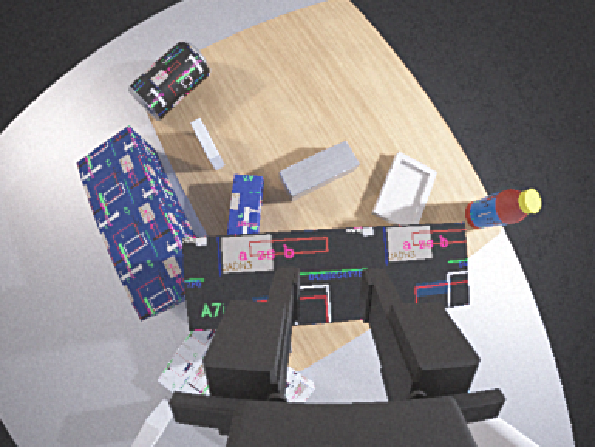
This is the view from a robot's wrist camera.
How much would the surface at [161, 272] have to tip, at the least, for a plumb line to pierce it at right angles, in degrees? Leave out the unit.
0

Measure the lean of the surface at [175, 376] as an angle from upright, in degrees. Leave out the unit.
90

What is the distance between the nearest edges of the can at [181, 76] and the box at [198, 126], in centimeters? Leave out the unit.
5.3

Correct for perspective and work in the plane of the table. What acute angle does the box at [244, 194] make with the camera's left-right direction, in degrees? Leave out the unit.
85

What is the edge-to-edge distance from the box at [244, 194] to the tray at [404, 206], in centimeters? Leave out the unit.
15.6

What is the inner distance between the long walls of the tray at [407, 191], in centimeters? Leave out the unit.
5.0

